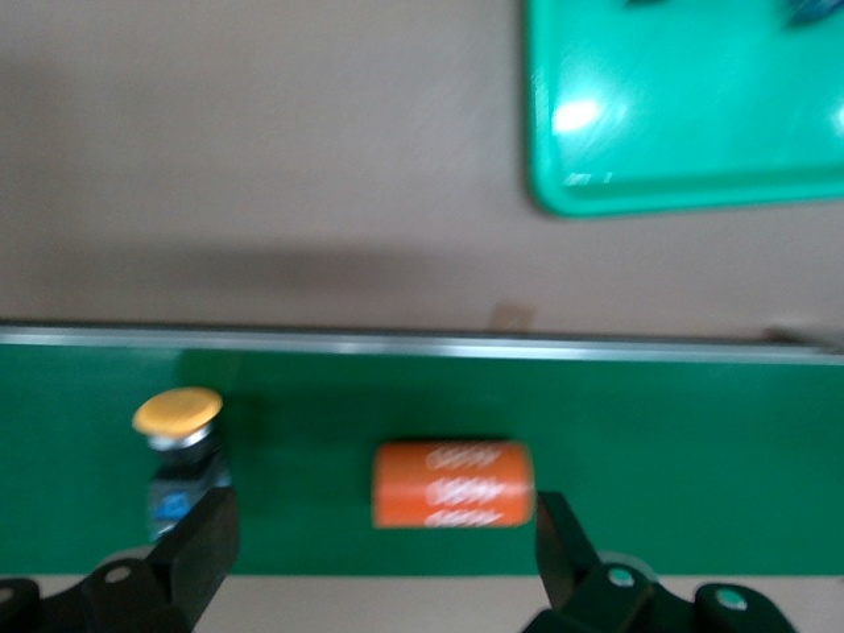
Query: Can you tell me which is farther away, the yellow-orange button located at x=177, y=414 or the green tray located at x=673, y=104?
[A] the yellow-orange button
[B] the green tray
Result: B
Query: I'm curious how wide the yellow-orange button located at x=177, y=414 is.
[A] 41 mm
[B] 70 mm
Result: A
